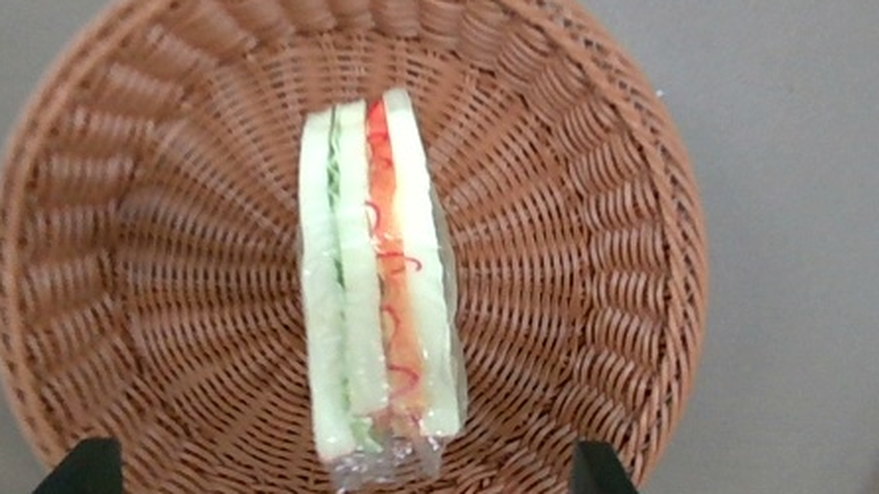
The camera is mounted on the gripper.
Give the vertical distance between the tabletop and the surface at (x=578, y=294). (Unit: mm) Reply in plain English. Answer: Its height is 16 mm.
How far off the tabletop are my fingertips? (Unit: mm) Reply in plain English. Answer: The drop is 202 mm.
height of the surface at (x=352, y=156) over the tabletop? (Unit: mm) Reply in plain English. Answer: Its height is 66 mm.
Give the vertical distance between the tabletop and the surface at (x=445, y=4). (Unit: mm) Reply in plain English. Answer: Its height is 41 mm.
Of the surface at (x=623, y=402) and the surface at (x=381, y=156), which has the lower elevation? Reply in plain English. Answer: The surface at (x=623, y=402) is lower.
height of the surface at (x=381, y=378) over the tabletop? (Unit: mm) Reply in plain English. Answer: It's 123 mm up.
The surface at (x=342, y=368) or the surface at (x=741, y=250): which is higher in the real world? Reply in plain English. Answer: The surface at (x=342, y=368) is higher.
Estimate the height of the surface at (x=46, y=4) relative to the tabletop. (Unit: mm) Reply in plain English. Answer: It's 0 mm up.
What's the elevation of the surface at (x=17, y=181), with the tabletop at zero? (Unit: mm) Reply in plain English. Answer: Its height is 56 mm.
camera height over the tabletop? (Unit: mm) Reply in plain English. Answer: The camera is at 359 mm.
